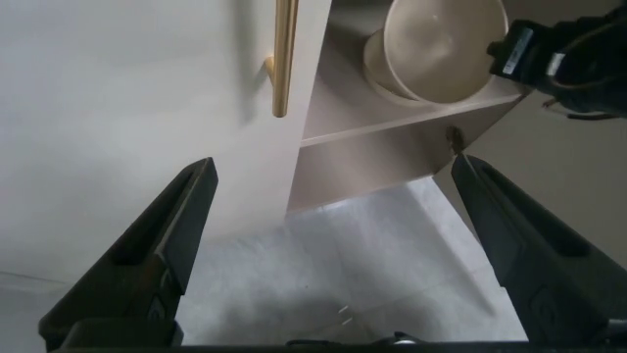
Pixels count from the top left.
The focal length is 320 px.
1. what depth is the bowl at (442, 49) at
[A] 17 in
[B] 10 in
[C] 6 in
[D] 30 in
A
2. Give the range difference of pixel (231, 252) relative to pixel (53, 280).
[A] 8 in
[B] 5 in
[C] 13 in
A
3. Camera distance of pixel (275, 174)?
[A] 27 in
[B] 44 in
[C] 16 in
C
